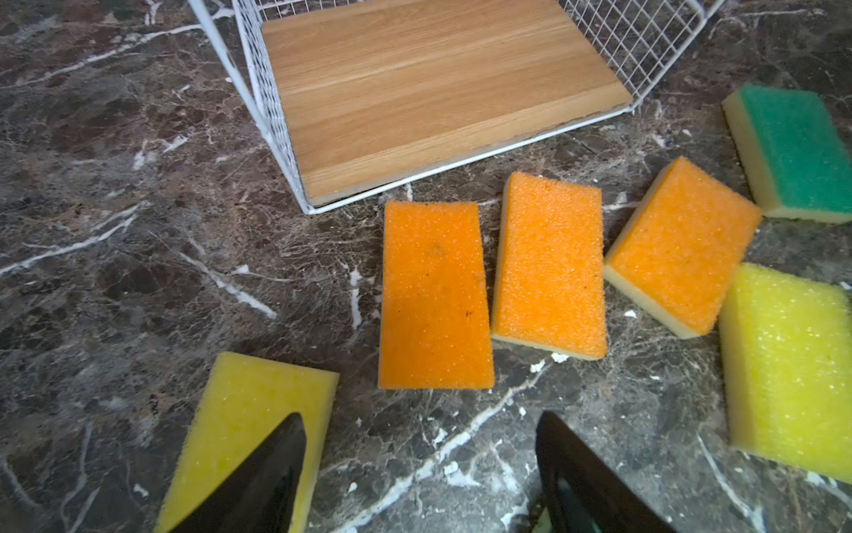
> Ranking the yellow foam sponge located at 255,389 and the shelved orange sponge located at 676,254 by distance from the camera, which comes out farther?
The shelved orange sponge.
> Any idea how far the yellow foam sponge located at 255,389 is from the rectangular orange sponge located at 436,343?
Around 4.2 inches.
> For my lab report, what is the width of the rectangular orange sponge located at 436,343?
Around 2.6 inches.
